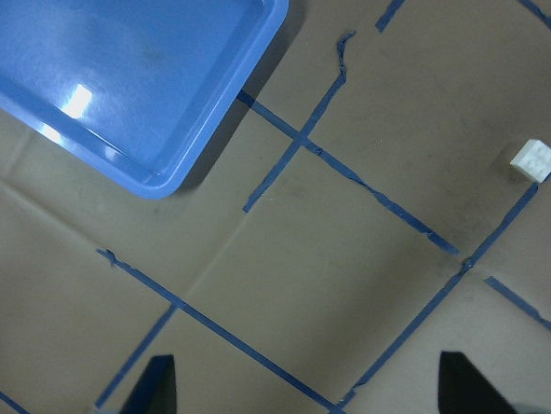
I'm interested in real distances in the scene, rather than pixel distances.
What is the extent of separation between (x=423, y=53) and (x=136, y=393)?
428mm

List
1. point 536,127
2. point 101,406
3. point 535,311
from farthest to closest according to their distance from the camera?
1. point 101,406
2. point 535,311
3. point 536,127

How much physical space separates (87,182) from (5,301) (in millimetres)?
189

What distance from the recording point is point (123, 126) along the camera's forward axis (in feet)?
1.547

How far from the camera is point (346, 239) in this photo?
486 mm

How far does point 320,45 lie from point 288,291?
0.274 metres

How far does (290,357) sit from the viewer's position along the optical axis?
52.1cm

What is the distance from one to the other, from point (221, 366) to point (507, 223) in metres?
0.373

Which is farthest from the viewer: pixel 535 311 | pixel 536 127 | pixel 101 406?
pixel 101 406

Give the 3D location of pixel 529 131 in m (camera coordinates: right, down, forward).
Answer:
(0.268, -0.079, 0.452)

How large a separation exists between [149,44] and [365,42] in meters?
0.225

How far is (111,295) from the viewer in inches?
20.32

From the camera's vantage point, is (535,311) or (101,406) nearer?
(535,311)

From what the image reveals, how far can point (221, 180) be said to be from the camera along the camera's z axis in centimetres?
47.9

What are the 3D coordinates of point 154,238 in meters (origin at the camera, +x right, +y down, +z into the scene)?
(-0.140, 0.036, 0.498)

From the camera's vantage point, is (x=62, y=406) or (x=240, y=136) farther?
(x=62, y=406)

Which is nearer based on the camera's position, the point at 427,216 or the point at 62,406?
the point at 427,216

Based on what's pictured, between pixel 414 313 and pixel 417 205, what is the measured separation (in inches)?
5.06

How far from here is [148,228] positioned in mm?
496

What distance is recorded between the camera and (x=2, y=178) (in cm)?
49.3

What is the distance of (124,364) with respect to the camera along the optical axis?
0.535 metres

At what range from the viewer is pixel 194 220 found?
491 mm

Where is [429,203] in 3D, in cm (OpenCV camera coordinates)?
(16.9, -0.4, 47.3)
